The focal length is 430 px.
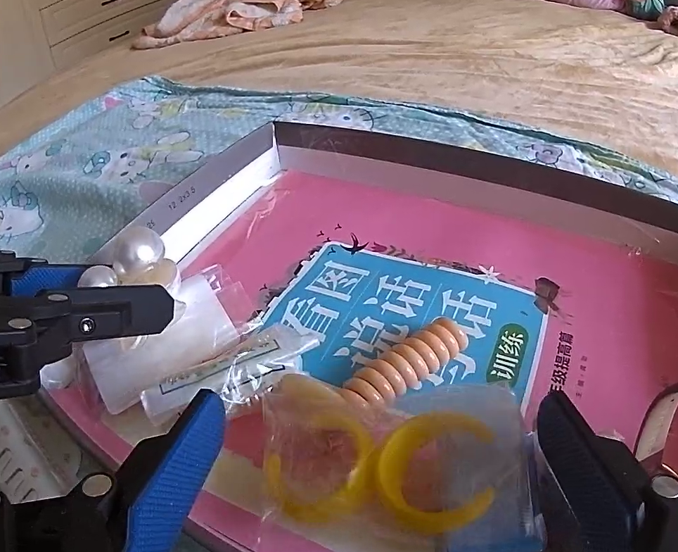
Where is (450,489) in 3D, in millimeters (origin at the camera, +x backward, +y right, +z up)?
(-103, 29, -57)

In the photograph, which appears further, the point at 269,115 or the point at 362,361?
the point at 269,115

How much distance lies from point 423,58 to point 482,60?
7.7 cm

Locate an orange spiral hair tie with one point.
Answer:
[413, 361]

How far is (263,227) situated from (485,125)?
205mm

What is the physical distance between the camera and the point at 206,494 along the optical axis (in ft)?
0.453

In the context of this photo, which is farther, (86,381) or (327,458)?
(86,381)

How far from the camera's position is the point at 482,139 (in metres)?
0.309

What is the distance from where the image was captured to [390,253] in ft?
0.748

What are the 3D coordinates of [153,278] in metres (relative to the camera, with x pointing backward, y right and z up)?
(-0.160, -0.073, -0.001)

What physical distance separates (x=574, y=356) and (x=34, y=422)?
254mm

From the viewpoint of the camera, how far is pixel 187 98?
46.7cm

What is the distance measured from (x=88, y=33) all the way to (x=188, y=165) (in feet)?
6.829

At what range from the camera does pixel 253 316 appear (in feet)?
0.660

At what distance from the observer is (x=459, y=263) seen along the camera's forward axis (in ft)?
0.701

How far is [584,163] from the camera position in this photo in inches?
10.89

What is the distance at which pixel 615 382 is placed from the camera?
5.96 inches

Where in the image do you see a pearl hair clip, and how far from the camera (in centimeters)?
(139, 255), 15.9 centimeters

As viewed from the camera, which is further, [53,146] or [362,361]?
[53,146]
